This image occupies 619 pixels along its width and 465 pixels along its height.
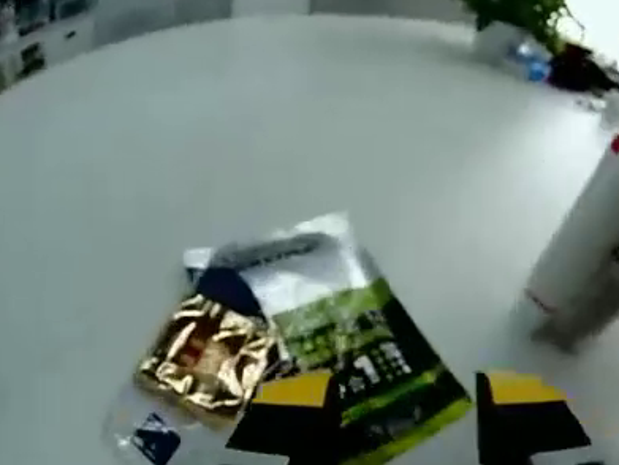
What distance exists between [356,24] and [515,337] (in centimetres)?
97.8

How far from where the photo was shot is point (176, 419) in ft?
0.46

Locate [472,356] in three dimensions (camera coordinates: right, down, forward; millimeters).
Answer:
(90, 73, 167)

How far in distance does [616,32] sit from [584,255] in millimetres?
2179

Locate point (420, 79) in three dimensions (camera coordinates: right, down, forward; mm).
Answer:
(178, -264, 511)

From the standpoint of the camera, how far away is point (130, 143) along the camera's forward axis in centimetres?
32.1

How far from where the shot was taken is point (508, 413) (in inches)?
2.62

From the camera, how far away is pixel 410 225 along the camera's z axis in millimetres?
246

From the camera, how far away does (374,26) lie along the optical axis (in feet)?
2.91

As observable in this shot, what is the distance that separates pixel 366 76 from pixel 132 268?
44.3 cm

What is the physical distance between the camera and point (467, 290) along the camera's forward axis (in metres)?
0.20

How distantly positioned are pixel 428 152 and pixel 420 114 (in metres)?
0.10

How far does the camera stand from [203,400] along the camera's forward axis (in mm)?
147

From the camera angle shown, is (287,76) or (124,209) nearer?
(124,209)

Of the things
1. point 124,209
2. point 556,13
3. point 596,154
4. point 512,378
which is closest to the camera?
point 512,378

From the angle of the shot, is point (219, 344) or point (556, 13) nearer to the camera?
point (219, 344)

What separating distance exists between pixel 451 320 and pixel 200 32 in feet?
2.78

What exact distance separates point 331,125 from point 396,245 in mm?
180

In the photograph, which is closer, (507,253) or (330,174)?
(507,253)

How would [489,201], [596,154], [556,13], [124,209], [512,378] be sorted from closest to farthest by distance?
1. [512,378]
2. [124,209]
3. [489,201]
4. [596,154]
5. [556,13]

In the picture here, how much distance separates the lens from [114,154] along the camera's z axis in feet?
1.00

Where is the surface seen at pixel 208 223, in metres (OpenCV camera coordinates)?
(-0.075, -0.006, 0.240)

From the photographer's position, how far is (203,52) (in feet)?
1.85
